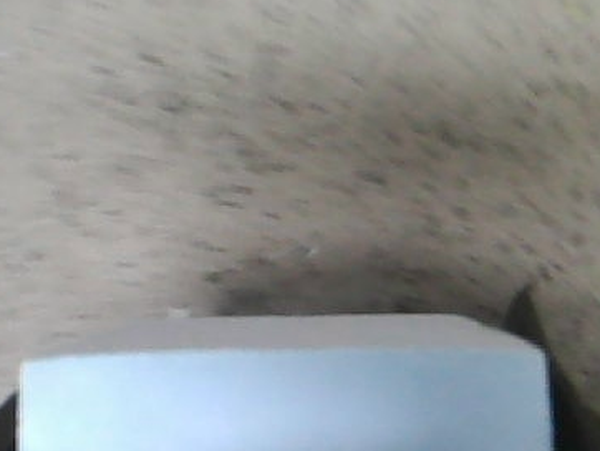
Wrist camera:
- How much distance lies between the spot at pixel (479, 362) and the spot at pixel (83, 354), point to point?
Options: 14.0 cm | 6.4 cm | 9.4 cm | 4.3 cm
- 4.3 cm
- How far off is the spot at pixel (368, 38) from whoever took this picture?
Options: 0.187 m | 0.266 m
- 0.187 m
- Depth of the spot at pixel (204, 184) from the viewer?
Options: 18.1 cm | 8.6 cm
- 18.1 cm
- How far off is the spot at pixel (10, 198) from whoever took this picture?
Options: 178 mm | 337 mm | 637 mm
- 178 mm
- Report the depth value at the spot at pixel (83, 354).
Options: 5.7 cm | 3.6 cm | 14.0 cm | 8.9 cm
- 8.9 cm
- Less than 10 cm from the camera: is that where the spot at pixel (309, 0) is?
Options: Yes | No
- No
